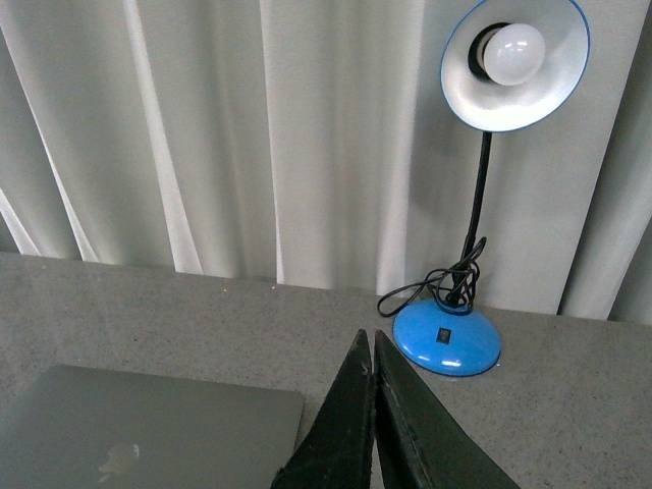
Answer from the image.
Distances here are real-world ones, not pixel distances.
(1) How long would a straight line from the point at (375, 319) to the point at (607, 220) be?
Solution: 32.7 centimeters
(2) How long would a straight line from the point at (403, 80) to the point at (410, 151) be?
Solution: 8.2 centimeters
(3) How long would a straight line from the point at (95, 338) to the point at (578, 372) be?
Solution: 62.1 centimeters
